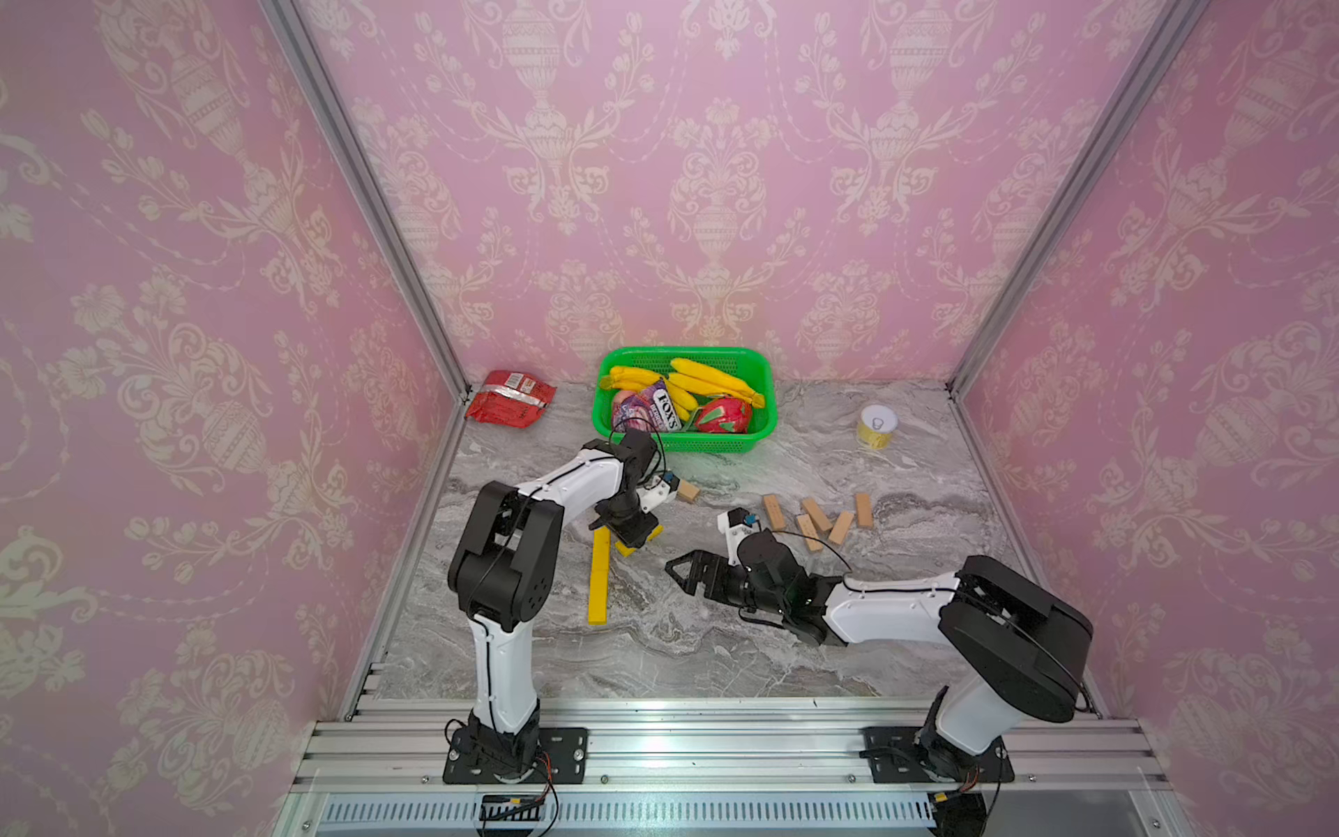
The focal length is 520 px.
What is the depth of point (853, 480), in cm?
106.7
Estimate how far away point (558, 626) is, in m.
0.879
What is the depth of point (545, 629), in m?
0.877
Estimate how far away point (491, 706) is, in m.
0.620
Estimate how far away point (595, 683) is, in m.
0.823
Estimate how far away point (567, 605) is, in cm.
90.1
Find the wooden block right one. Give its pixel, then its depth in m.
(775, 513), 1.001 m
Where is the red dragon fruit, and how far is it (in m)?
(727, 413), 1.058 m
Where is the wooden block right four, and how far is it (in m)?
(864, 500), 1.031 m
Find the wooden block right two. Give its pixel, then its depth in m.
(820, 521), 0.991 m
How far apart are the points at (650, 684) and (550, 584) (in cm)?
35.2
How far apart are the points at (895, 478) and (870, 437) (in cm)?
9.7
